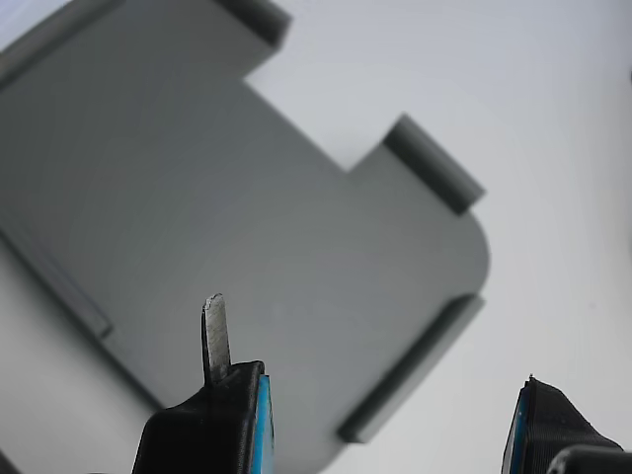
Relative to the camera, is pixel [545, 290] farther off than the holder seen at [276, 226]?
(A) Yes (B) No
A
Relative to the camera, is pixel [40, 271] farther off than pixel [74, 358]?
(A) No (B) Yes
A
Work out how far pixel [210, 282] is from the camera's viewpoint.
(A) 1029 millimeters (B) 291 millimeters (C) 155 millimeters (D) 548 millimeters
B
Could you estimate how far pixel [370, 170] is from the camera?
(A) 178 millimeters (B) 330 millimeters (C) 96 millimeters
B
